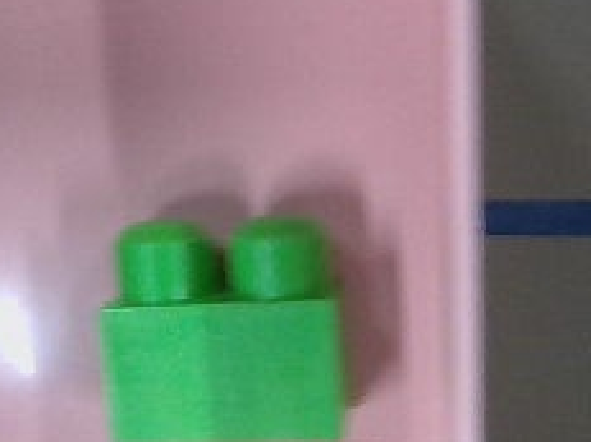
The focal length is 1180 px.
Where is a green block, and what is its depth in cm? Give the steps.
Pixel: (221, 348)
Opposite edges: (103, 334), (339, 328)
Apparent size = sqrt((339 - 103)^2 + (334 - 328)^2) = 236 px
Actual size: about 6.0 cm
Depth = focal length * actual size / apparent size = 1180 * 6.0 / 236 = 30.0 cm
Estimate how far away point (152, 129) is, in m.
0.308
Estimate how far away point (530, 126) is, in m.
0.294
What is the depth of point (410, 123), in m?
0.295
